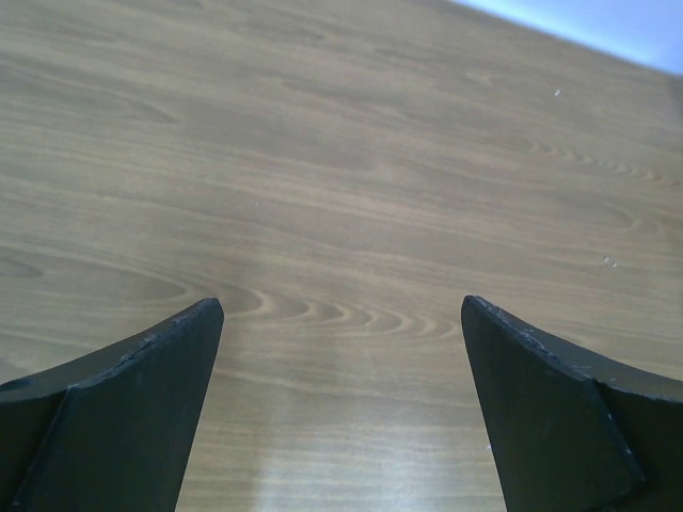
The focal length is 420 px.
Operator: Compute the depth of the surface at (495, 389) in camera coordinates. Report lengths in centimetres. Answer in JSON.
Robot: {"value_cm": 11.8}
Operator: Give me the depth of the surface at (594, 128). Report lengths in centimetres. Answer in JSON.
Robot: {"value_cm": 48.0}
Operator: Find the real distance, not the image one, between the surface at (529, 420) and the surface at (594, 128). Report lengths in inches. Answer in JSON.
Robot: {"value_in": 19.5}
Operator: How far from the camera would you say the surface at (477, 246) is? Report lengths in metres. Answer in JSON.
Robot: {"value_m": 0.381}
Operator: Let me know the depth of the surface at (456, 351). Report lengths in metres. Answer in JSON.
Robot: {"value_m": 0.340}
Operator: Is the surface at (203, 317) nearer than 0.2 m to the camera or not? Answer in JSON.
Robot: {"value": true}
